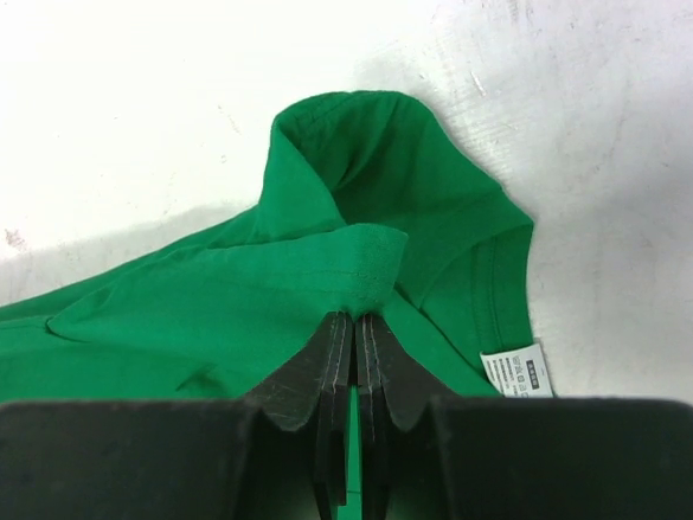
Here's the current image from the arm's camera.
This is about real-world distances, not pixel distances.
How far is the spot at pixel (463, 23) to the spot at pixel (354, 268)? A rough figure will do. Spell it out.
six inches

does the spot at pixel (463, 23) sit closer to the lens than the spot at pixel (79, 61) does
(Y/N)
Y

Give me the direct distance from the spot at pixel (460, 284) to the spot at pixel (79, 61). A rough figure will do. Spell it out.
eleven inches

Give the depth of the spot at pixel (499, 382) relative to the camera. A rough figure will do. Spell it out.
ten inches

